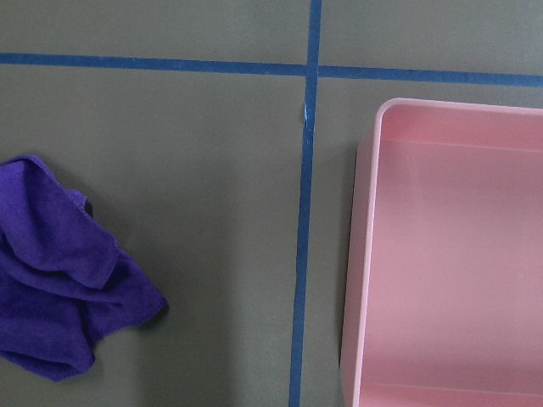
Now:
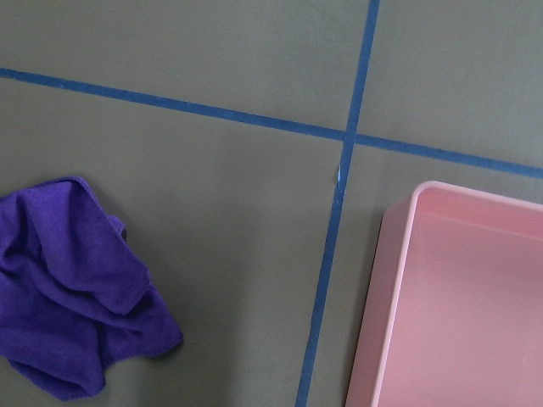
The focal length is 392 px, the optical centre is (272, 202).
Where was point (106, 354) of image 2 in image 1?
[93, 331]
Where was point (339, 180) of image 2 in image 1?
[307, 118]
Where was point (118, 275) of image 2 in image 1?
[88, 249]
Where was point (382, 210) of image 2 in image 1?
[355, 144]
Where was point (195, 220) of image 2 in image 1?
[161, 182]
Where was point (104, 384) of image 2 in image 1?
[94, 360]
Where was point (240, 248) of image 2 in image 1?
[212, 205]
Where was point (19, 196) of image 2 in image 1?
out of view
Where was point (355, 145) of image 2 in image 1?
[319, 78]
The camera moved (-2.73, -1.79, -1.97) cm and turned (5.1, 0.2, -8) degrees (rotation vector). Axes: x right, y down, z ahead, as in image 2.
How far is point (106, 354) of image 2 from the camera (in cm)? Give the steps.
Match in image 1: (93, 331)
Lens distortion: small
Corrected for the turn = (93, 331) rotated by (-5.1, -0.2, 8) degrees = (66, 343)
Shift in x = 66 - 106 = -40 px
Pixels from centre = 66 - 272 = -206 px
Depth = (focal length · move right - pixels from centre · move ahead) / shift = (392 · (-2.73) - (-206) · (-1.97)) / (-40) = (-1070.16 - 405.82) / (-40) = -1475.98 / (-40) = 36.9 cm
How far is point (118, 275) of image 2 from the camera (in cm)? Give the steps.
Match in image 1: (88, 249)
Lens distortion: small
Corrected for the turn = (88, 249) rotated by (-5.1, -0.2, 8) degrees = (77, 258)
Shift in x = 77 - 118 = -41 px
Pixels from centre = 77 - 272 = -195 px
Depth = (focal length · move right - pixels from centre · move ahead) / shift = (392 · (-2.73) - (-195) · (-1.97)) / (-41) = (-1070.16 - 384.15) / (-41) = -1454.31 / (-41) = 35.5 cm
